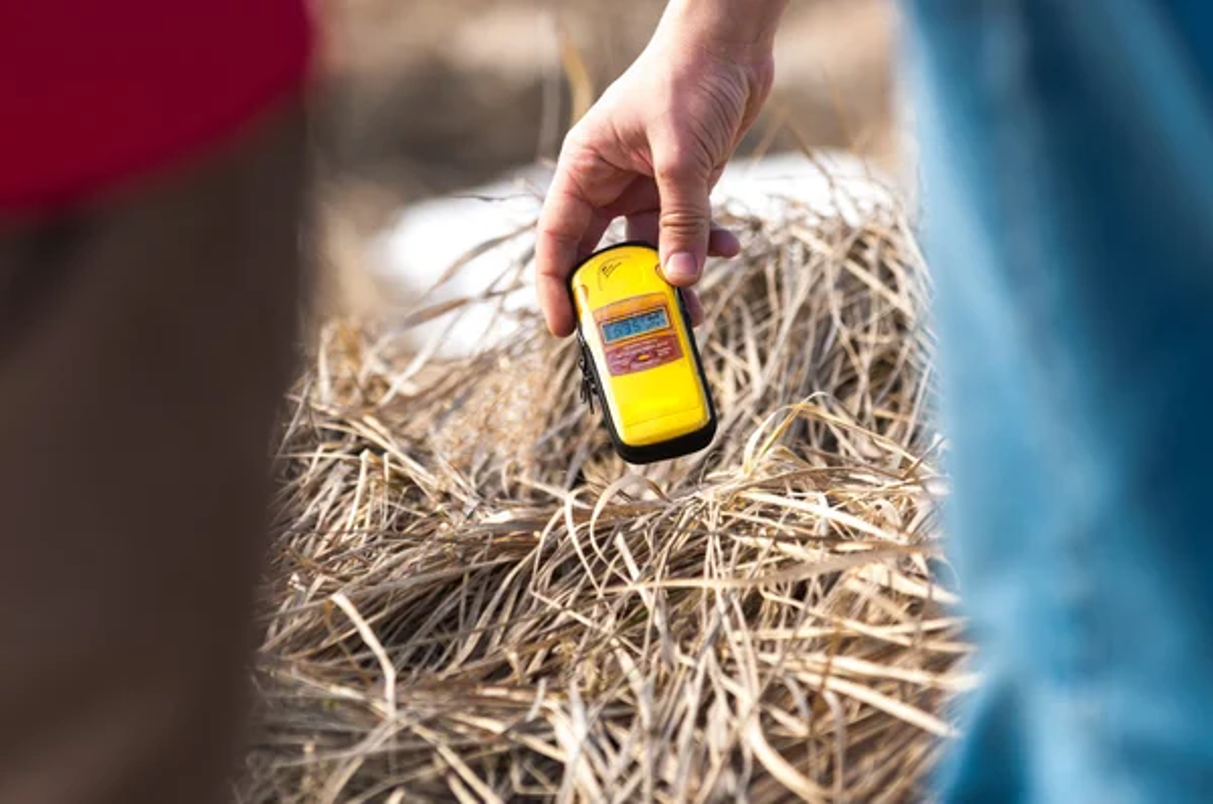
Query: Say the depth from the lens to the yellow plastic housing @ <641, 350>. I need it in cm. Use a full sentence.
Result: The camera sees the yellow plastic housing @ <641, 350> at a depth of 122.6 centimeters.
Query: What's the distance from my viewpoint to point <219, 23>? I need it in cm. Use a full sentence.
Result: From where the picture was taken, point <219, 23> is about 79.9 centimeters away.
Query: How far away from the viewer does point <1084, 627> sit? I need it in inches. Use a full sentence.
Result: In this image, the depth of point <1084, 627> is roughly 33.2 inches.
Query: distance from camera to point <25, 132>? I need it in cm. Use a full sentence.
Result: Relative to the camera, point <25, 132> sits at a depth of 77.9 centimeters.
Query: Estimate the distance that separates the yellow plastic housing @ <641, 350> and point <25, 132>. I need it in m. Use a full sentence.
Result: Point <25, 132> lies at a distance from the yellow plastic housing @ <641, 350> of about 0.499 meters.
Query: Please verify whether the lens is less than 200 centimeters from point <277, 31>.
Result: yes
